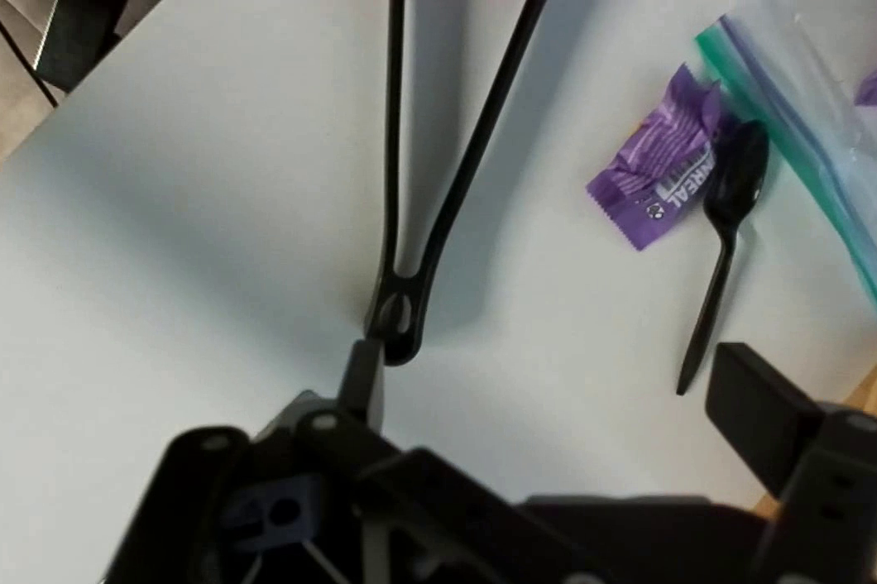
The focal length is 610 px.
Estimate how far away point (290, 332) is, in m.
0.278
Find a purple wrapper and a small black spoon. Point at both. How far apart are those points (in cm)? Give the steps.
Purple wrapper: pixel (662, 165), depth ≈ 26.7 cm
Small black spoon: pixel (733, 179), depth ≈ 27.4 cm
Gap across the image ≈ 3.5 cm
Depth gap = 27.4 − 26.7 = 0.7 cm
Distance = √(gap across the image² + depth gap²) = √(3.5² + 0.7²) = 3.6 cm
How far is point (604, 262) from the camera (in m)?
0.291
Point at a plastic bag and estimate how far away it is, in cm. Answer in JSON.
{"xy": [823, 165], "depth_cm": 28.1}
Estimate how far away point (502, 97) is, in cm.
25.1
